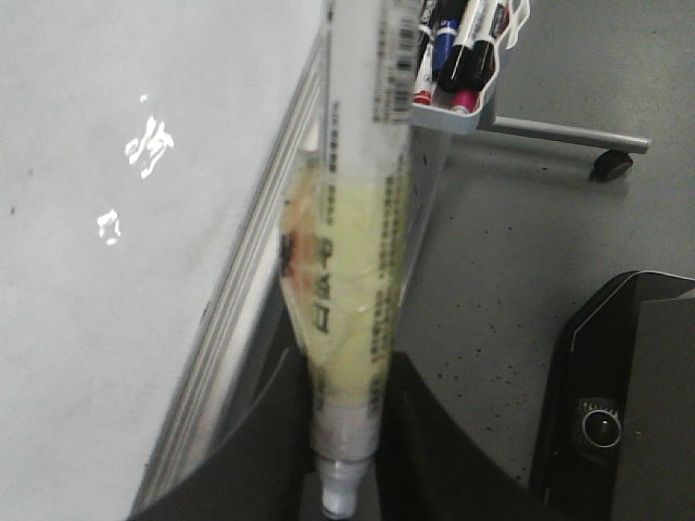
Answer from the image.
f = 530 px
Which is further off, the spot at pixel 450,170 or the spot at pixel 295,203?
spot at pixel 450,170
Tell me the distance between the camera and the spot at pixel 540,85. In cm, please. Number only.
118.2
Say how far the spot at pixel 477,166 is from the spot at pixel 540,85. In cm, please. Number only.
23.9
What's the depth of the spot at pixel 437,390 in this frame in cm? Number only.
99.5
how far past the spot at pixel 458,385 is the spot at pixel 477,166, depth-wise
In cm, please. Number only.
15.2
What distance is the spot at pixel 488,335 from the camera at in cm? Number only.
100.8
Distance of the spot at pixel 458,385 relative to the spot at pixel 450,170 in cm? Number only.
44.8
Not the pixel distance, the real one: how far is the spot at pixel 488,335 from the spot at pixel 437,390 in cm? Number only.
13.9
